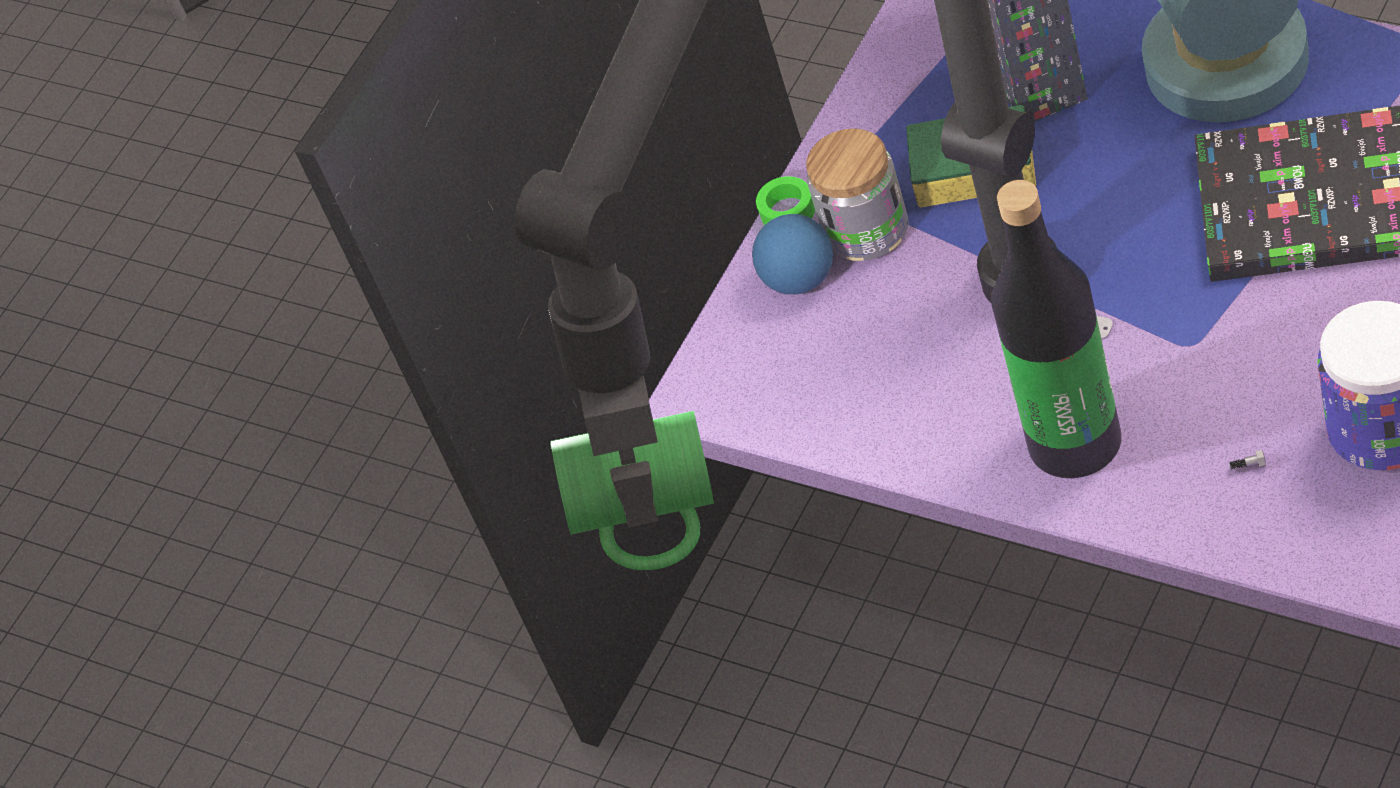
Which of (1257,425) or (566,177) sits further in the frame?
(1257,425)

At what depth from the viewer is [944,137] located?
100.96 inches

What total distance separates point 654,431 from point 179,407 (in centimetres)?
165.0

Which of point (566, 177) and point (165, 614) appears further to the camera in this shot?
point (165, 614)

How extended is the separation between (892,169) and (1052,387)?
317mm

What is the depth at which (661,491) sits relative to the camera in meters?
2.227

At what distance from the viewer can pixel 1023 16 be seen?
2.725m

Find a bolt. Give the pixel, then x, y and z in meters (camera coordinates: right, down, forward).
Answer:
[1249,461], at (0.431, 0.053, 2.536)

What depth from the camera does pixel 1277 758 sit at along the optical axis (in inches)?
121.75

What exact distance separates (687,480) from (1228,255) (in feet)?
2.099

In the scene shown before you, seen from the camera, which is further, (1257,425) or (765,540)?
(765,540)

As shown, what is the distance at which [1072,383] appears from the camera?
2.485 meters

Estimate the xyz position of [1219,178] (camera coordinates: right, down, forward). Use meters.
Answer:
(0.435, -0.181, 2.706)

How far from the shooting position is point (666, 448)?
2225 millimetres

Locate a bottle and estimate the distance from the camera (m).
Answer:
(1052, 345), 2.446 m

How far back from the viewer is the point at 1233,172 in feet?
8.881

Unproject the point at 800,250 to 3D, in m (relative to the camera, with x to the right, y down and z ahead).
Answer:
(0.084, -0.120, 2.712)

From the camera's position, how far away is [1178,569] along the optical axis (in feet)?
8.212

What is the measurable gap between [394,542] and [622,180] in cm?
149.4
